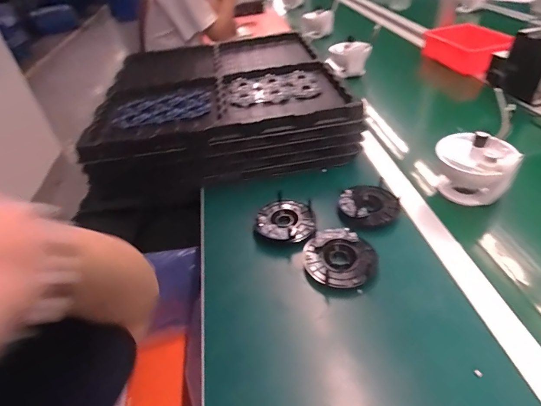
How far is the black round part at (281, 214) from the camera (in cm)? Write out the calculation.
Opposite edges: (253, 225), (316, 225)
Actual size ~ 10.4 cm
Size in pixels = 316 - 253 = 63 px
Focal length ~ 340 px
Distance = focal length * actual size / size in pixels = 340 * 10.4 / 63 = 56.1 cm
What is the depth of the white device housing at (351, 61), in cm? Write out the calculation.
Opposite edges: (328, 49), (372, 49)
Actual size ~ 13.9 cm
Size in pixels = 372 - 328 = 44 px
Distance = focal length * actual size / size in pixels = 340 * 13.9 / 44 = 107.4 cm
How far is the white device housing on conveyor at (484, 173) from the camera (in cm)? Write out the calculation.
Opposite edges: (436, 155), (523, 155)
Actual size ~ 14.9 cm
Size in pixels = 523 - 436 = 87 px
Distance = focal length * actual size / size in pixels = 340 * 14.9 / 87 = 58.2 cm
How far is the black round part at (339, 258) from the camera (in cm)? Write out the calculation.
Opposite edges: (302, 259), (377, 259)
Actual size ~ 10.9 cm
Size in pixels = 377 - 302 = 75 px
Distance = focal length * actual size / size in pixels = 340 * 10.9 / 75 = 49.4 cm
